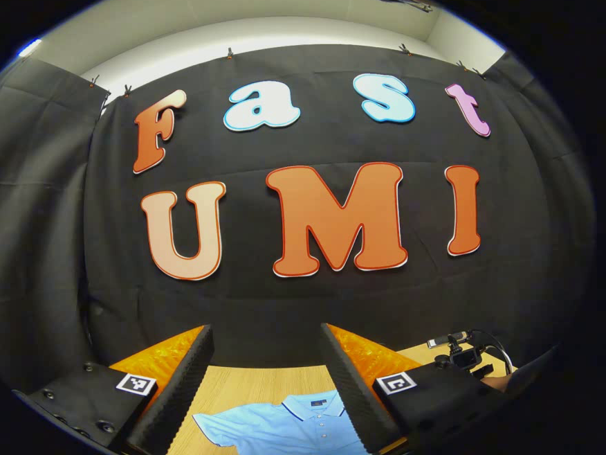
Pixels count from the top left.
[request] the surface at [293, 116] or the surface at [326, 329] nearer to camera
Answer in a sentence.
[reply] The surface at [326, 329] is nearer.
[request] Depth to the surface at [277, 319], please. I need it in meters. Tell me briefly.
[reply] About 0.585 meters from the camera.
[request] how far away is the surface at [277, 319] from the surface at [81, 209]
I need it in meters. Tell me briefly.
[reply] roughly 0.839 meters
